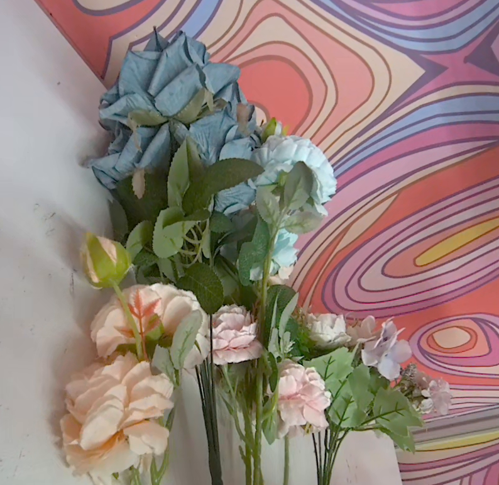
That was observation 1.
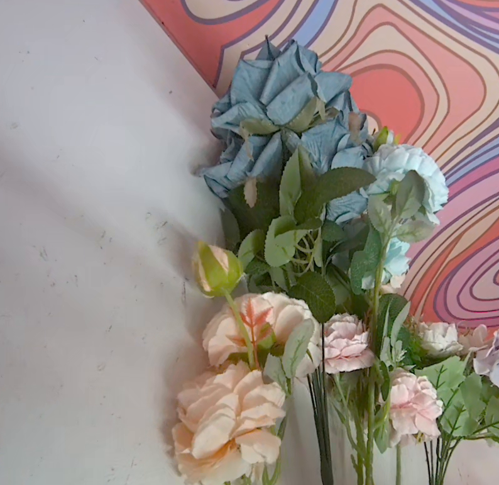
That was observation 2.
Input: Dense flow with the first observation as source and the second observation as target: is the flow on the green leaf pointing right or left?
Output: right
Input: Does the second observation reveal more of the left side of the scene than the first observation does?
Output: yes
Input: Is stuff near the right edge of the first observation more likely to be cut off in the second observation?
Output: yes
